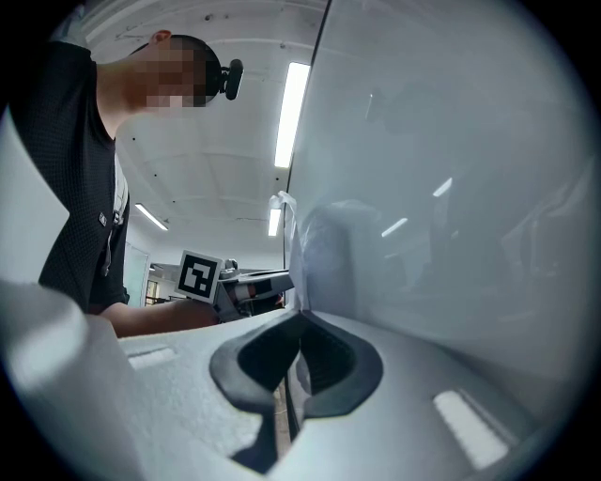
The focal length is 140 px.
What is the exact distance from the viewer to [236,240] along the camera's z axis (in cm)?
467.3

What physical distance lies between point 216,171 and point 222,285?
137.09 inches

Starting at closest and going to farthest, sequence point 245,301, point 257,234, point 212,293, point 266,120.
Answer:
point 212,293 < point 245,301 < point 266,120 < point 257,234

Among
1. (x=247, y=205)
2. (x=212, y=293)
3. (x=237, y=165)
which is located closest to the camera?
(x=212, y=293)

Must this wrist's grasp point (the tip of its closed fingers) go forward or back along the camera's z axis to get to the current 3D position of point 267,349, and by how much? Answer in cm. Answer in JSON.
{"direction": "back", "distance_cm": 3.5}

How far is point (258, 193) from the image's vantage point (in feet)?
11.23

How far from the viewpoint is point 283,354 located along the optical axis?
0.08 meters

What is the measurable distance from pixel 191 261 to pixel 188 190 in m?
4.24

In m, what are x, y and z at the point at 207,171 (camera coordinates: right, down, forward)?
(-2.127, -1.541, 2.676)

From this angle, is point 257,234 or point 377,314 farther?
point 257,234

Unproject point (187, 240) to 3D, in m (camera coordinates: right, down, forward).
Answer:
(-3.857, 0.016, 4.046)

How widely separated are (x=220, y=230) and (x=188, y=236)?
1.14 metres

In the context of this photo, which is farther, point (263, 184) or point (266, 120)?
point (263, 184)

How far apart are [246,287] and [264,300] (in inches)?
2.03

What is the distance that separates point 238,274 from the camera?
247 mm

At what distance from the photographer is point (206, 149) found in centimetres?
222.4

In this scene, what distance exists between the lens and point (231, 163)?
260.3 centimetres

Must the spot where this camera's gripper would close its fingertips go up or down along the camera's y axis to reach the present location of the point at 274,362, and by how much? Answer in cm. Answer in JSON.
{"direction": "down", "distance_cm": 2.9}

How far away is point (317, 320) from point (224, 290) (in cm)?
15.1

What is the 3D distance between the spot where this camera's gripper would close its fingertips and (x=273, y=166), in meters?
3.15

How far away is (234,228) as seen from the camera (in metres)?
4.70

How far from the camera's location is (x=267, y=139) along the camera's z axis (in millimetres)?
2218

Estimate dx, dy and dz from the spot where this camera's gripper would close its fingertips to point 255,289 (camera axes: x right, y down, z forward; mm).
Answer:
(-65, 27, 106)

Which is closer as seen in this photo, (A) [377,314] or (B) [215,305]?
(A) [377,314]

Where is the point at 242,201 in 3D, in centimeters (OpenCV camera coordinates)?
(-160.2, -104.5, 365.3)

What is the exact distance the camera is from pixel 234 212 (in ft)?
13.29

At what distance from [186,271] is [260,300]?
13.1 cm
